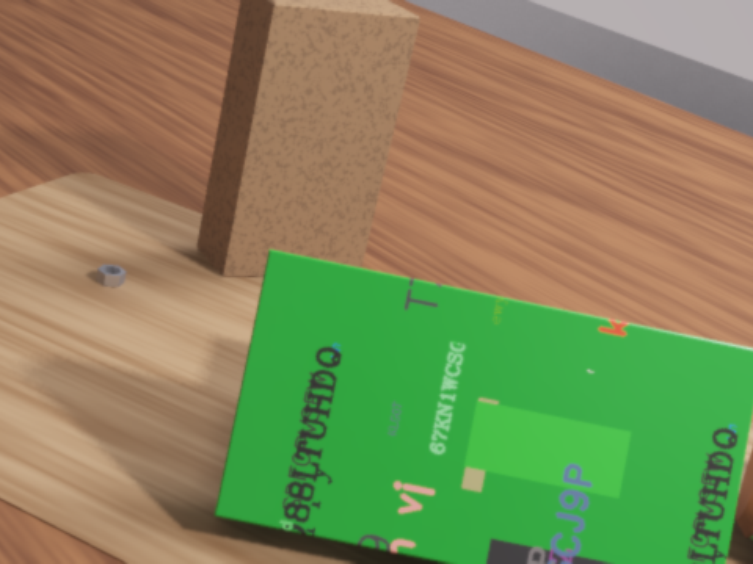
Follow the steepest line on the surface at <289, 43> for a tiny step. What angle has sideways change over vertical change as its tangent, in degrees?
0 deg.
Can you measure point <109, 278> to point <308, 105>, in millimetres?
102 mm.
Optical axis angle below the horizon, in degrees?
22 deg.
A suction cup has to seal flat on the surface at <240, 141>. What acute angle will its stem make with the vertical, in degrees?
89 deg.
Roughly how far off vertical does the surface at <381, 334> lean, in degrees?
26 deg.
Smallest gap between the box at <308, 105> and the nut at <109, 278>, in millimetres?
43 mm.
